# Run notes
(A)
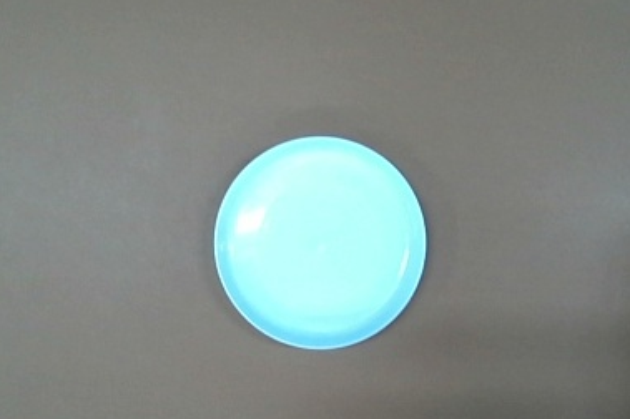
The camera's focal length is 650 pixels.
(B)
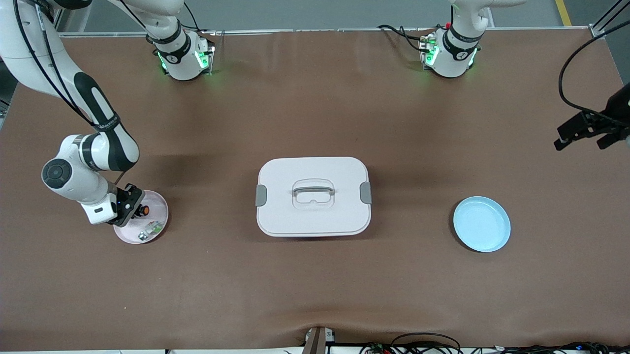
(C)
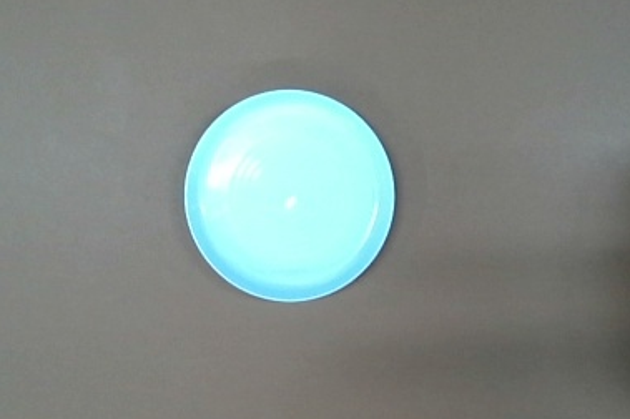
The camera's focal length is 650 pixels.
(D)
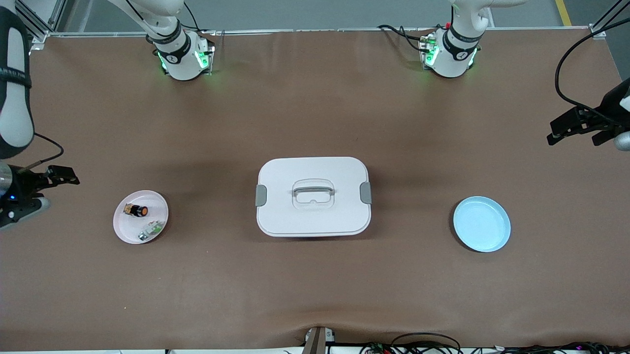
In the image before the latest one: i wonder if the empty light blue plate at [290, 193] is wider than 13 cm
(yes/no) Yes.
